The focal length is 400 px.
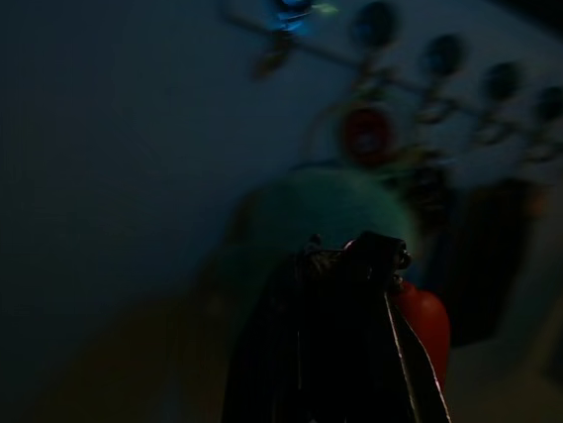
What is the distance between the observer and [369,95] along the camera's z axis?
0.676 ft

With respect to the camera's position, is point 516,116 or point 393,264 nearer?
point 393,264

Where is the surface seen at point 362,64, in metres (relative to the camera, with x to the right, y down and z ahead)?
(0.041, -0.074, 0.200)

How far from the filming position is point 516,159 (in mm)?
256

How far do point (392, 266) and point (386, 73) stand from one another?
0.501 feet

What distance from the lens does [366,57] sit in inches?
7.85

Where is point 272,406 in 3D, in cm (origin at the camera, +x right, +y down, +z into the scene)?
(-0.2, 3.4, 6.7)

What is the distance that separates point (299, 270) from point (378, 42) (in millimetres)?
152

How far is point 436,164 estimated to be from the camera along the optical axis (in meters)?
0.23

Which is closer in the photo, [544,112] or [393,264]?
[393,264]

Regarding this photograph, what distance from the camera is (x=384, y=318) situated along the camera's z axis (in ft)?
0.24

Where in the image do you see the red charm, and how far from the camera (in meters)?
[425, 322], 0.108 meters

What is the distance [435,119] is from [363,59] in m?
0.06

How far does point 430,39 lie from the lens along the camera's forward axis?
0.21m

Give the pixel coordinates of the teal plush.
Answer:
(318, 213)

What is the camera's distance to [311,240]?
0.12m

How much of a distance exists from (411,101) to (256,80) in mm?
88

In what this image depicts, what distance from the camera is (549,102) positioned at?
25.1 centimetres

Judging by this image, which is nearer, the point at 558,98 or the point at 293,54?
the point at 293,54
